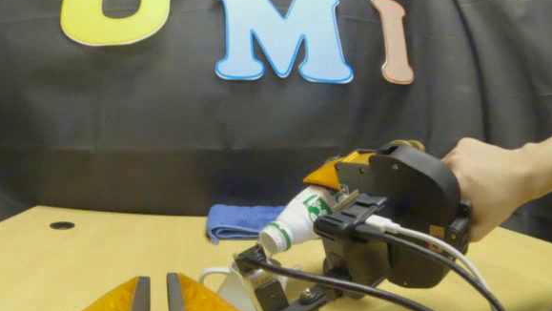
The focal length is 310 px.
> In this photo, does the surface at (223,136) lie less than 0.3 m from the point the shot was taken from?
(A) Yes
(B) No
B
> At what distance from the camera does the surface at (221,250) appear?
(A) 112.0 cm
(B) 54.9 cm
B
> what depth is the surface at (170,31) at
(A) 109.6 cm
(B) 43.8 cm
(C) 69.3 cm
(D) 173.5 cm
C
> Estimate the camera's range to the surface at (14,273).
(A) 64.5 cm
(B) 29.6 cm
B
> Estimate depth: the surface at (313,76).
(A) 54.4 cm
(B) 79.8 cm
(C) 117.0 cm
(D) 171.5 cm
B
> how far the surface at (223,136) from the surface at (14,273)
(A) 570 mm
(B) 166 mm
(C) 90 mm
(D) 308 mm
A
